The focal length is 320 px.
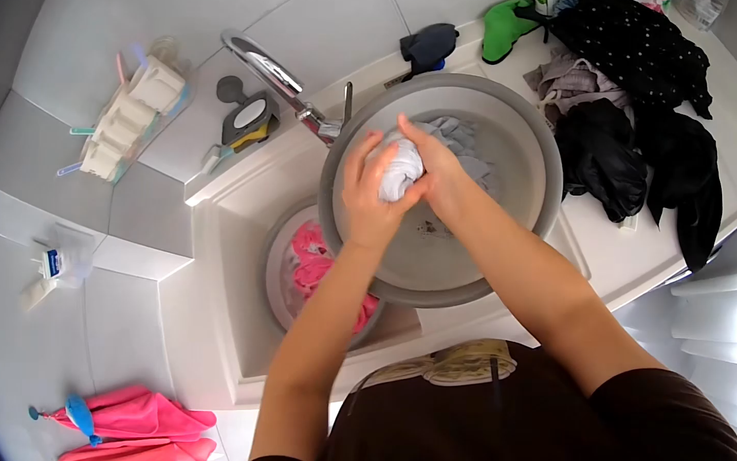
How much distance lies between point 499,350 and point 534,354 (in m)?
0.03

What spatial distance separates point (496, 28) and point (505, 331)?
1.923 feet

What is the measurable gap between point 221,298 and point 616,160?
2.866 ft

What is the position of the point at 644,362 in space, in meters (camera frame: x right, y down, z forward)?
(0.215, 0.113, 0.165)

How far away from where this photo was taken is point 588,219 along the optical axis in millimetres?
414

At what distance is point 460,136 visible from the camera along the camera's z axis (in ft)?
1.66

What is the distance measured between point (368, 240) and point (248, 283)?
503mm

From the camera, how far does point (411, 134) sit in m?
0.39

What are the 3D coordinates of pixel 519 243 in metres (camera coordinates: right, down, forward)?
(0.156, 0.015, 0.302)

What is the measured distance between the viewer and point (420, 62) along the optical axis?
546 millimetres

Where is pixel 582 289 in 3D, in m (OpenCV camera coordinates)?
(0.210, 0.062, 0.259)

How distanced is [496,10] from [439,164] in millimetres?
437

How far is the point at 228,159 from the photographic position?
0.79 metres

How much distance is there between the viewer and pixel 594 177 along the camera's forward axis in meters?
0.37

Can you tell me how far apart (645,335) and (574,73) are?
147.2 cm

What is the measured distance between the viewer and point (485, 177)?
0.47 m

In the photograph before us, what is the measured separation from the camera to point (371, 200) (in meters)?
0.36

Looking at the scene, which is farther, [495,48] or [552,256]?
[495,48]

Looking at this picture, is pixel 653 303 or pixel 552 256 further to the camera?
pixel 653 303

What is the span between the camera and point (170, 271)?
81.6cm

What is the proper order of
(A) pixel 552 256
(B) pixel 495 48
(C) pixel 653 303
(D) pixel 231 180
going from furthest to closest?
(C) pixel 653 303 → (D) pixel 231 180 → (B) pixel 495 48 → (A) pixel 552 256

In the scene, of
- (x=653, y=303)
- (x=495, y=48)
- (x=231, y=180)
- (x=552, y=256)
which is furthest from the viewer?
(x=653, y=303)
